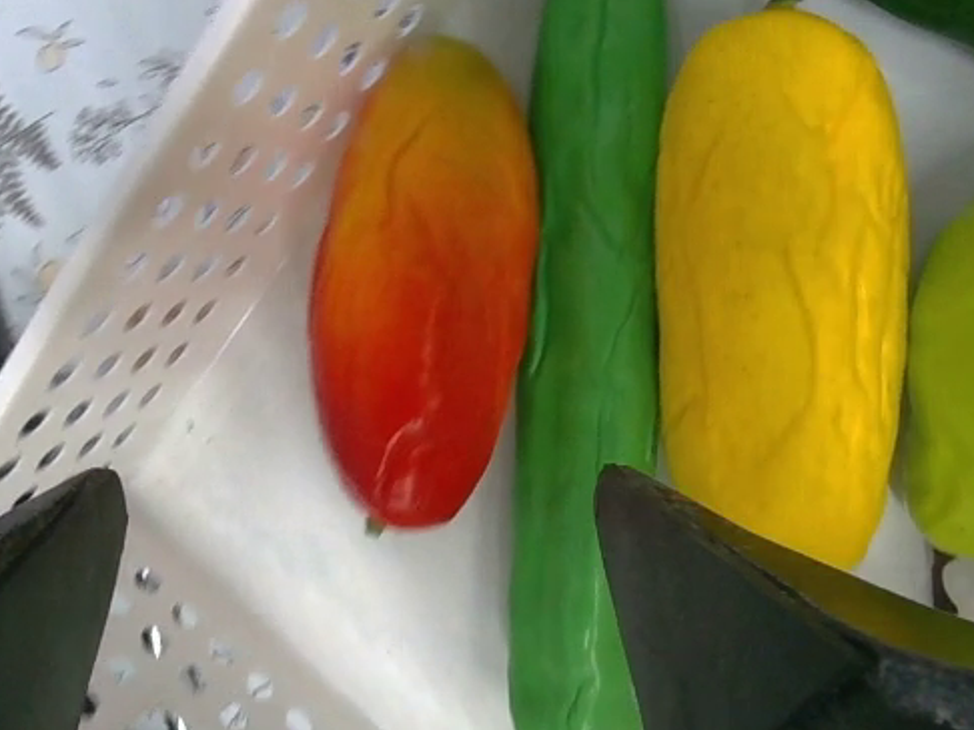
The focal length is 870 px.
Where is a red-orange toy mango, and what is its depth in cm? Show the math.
Pixel: (427, 243)
Edge pixels: (388, 527), (458, 40)
Size in the image = √((458 - 388)² + (527 - 40)²) = 492 px
True size ≈ 10.9 cm
Depth = focal length · true size / size in the image = 870 · 10.9 / 492 = 19.3 cm
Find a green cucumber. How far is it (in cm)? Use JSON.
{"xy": [600, 77], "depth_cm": 19.2}
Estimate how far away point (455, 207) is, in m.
0.179
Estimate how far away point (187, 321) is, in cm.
22.5
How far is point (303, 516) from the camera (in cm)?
25.5
